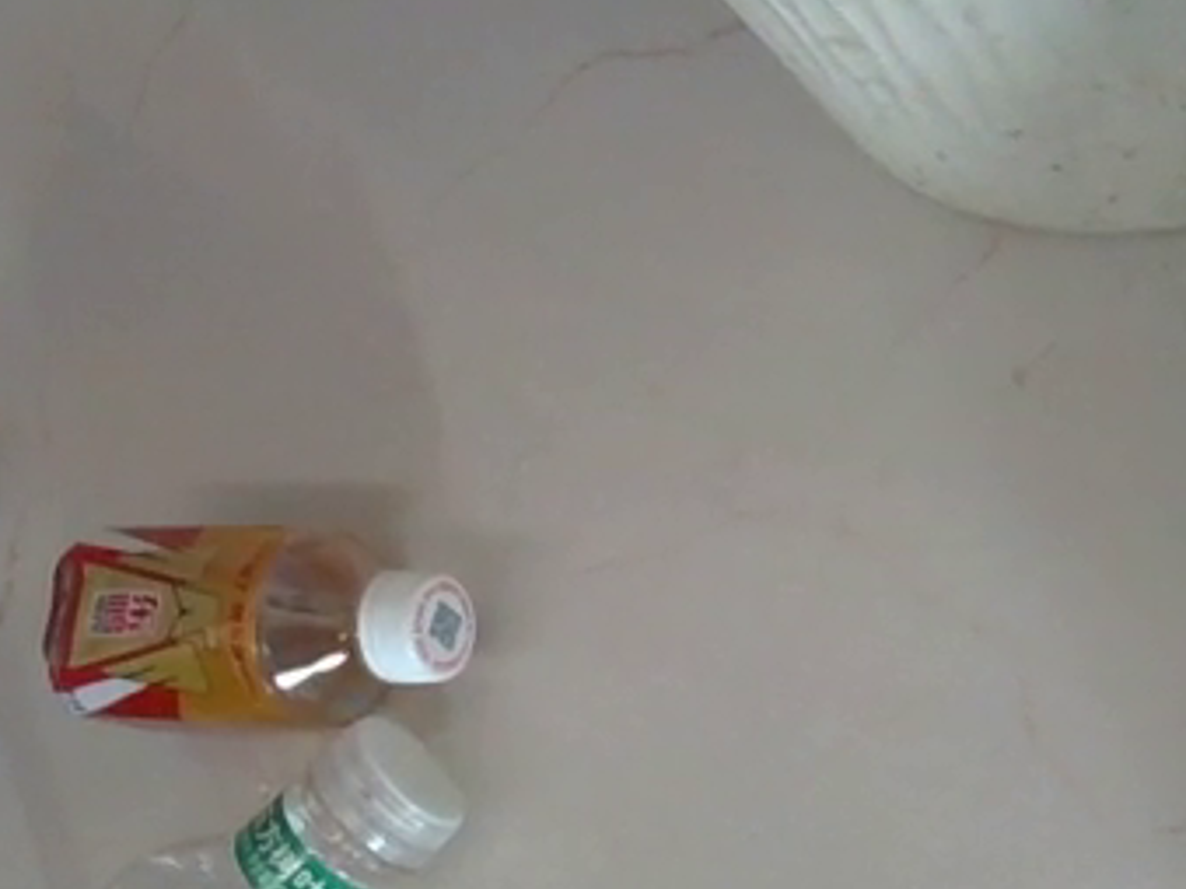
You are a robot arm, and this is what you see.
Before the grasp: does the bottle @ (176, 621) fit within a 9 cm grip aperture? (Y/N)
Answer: Y
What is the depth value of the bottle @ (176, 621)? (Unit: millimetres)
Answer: 378 mm
